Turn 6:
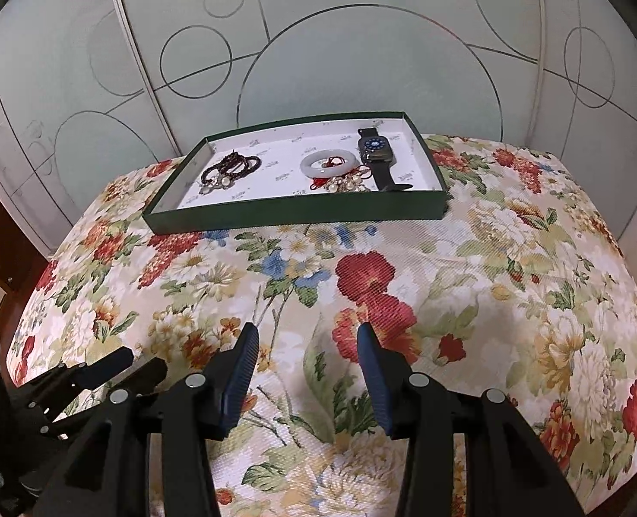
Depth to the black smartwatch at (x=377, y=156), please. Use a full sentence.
The camera sees the black smartwatch at (x=377, y=156) at a depth of 292 mm.
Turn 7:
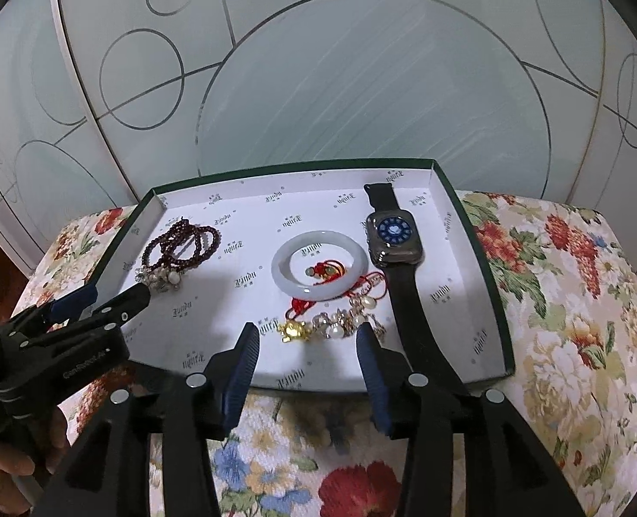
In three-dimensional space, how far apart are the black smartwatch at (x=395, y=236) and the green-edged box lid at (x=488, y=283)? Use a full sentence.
The black smartwatch at (x=395, y=236) and the green-edged box lid at (x=488, y=283) are 75 mm apart.
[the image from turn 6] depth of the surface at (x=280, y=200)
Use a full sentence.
The z-distance from the camera to the surface at (x=280, y=200) is 232 mm.
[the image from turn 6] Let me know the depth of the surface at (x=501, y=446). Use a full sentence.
The photo places the surface at (x=501, y=446) at a depth of 44 mm.
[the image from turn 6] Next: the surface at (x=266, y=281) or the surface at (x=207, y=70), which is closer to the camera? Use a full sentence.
The surface at (x=266, y=281) and the surface at (x=207, y=70) differ in depth, and the closer of them is the surface at (x=266, y=281).
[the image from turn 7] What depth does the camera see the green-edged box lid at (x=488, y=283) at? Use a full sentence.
The estimated depth of the green-edged box lid at (x=488, y=283) from the camera is 143 mm.
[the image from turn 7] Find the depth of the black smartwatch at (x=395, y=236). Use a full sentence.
From where the picture was taken, the black smartwatch at (x=395, y=236) is about 188 mm away.
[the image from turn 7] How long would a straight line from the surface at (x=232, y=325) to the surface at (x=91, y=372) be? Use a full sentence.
Going straight from the surface at (x=232, y=325) to the surface at (x=91, y=372) covers 107 mm.
